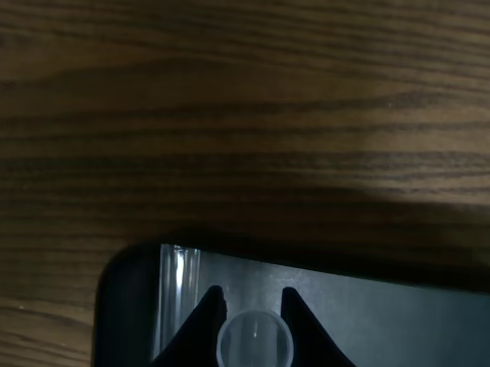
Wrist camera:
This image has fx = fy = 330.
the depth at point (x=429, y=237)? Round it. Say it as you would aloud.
fifteen centimetres
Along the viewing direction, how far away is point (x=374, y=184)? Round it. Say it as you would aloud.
fourteen centimetres
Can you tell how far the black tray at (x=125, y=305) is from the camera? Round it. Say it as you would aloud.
fifteen centimetres
